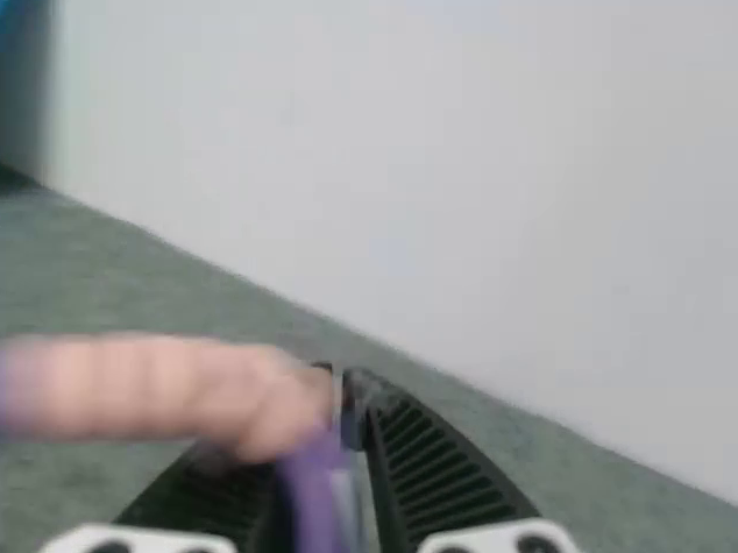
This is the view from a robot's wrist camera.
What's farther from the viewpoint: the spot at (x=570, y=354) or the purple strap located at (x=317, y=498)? Farther: the spot at (x=570, y=354)
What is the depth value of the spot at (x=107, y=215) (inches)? Roughly 19.1 in from the viewpoint.
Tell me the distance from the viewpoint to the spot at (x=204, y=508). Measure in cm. 8.4 cm, roughly.
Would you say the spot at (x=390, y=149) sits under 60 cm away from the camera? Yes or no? Yes.
